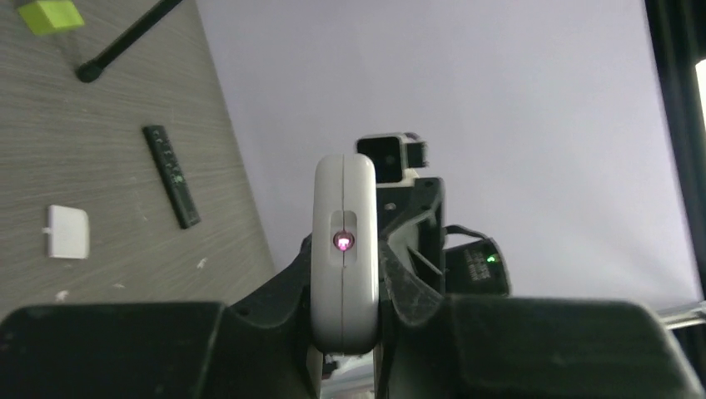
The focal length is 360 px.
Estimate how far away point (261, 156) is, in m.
0.84
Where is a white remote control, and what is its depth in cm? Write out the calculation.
Location: (344, 233)
Edge pixels: (344, 155), (344, 353)
Span in the image = 353 - 155 = 198 px
True span: about 5.2 cm
Depth = focal length * true span / span in the image = 360 * 5.2 / 198 = 9.5 cm
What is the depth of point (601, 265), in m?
0.83
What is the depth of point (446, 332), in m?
0.04
